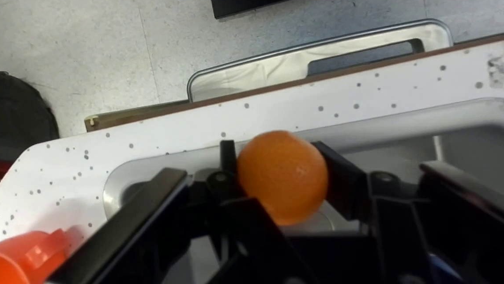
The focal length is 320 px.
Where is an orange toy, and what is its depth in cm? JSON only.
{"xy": [281, 163], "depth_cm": 13.5}
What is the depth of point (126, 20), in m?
0.807
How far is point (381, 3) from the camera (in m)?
0.692
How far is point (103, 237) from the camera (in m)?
0.091
